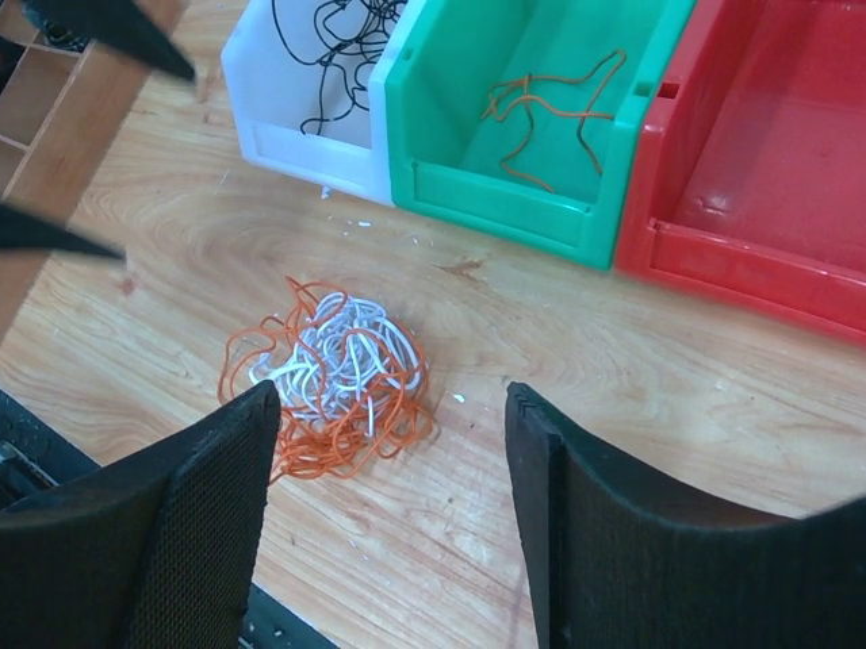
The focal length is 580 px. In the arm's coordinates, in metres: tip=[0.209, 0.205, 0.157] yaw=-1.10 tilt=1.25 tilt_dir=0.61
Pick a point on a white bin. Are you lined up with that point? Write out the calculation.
White bin: at (340, 161)
Going straight down, the gripper lands at: (526, 460)
Gap right in the picture ≈ -0.083 m
Gap up in the picture ≈ 0.162 m
Picture right, in the arm's axes = (cos(yaw), sin(yaw)) = (cos(-1.10), sin(-1.10)) = (0.454, -0.891)
Picture up, in the arm's axes = (-sin(yaw), cos(yaw)) = (0.891, 0.454)
Move = gap right × picture right + gap up × picture up = -0.083 × (0.454, -0.891) + 0.162 × (0.891, 0.454) = (0.107, 0.148) m
Goal = tip + move = (0.209, 0.205) + (0.107, 0.148) = (0.316, 0.353) m
Distance to move = √(0.107² + 0.148²) = 0.183 m
Lined up (within 0.02 m)? 0.183 ≥ 0.02, so no
